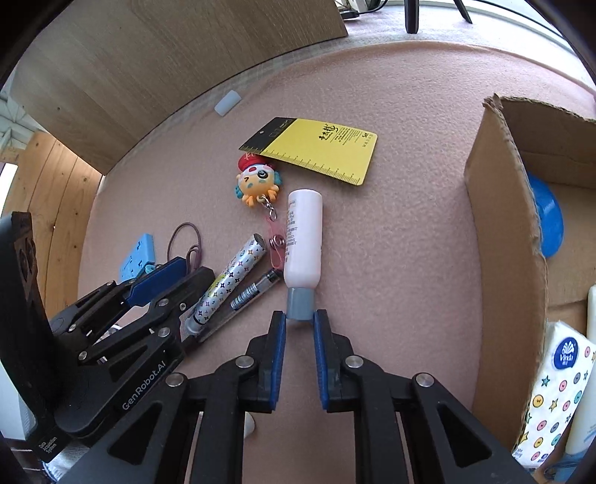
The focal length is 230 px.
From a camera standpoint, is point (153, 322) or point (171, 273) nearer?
point (153, 322)

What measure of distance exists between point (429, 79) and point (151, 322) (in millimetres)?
268

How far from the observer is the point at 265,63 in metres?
0.217

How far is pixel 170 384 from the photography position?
61mm

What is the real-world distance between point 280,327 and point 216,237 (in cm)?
10.1

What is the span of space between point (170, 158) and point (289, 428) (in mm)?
305

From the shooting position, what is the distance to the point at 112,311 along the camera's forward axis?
0.108m

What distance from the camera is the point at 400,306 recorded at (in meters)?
0.114

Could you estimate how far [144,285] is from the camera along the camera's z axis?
13.0cm

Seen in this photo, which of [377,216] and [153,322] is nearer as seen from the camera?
[153,322]

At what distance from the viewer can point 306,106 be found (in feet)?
0.551

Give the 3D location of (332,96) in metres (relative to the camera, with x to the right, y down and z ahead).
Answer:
(0.028, -0.137, 0.161)

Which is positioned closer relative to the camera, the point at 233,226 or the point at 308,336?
the point at 308,336

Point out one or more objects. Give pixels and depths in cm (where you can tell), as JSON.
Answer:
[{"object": "pink bottle", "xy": [303, 233], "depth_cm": 12.2}, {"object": "blue disc", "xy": [545, 219]}, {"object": "open cardboard box", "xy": [503, 223]}, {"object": "yellow ruler card", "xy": [316, 149], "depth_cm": 13.8}, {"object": "tissue pack", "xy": [558, 387]}, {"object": "clear pen", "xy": [253, 289]}]

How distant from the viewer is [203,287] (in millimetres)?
144

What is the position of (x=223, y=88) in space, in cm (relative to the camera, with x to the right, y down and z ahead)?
(-10.1, -22.4, 23.5)

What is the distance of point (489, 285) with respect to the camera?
86 millimetres

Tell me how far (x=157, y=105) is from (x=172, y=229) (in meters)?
0.211
